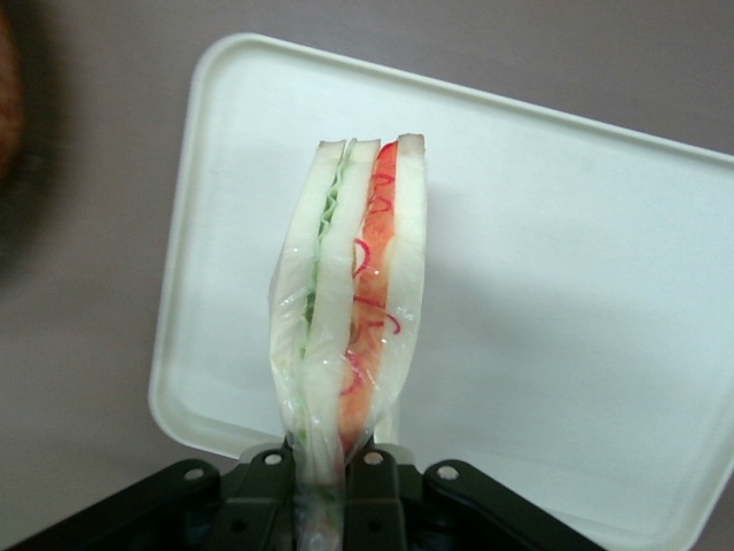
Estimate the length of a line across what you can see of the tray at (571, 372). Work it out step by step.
Actual size ≈ 23.5 cm
Opposite edges: (417, 458), (505, 99)
Size in pixels = √((505 - 417)² + (458 - 99)²) = 370 px
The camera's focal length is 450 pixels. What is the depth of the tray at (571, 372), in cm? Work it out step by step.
Distance = focal length × actual size / size in pixels = 450 × 23.5 / 370 = 28.6 cm
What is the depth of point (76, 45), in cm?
26.4
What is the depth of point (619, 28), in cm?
23.8
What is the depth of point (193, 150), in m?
0.271
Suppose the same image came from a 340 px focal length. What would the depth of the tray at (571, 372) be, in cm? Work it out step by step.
Distance = focal length × actual size / size in pixels = 340 × 23.5 / 370 = 21.6 cm
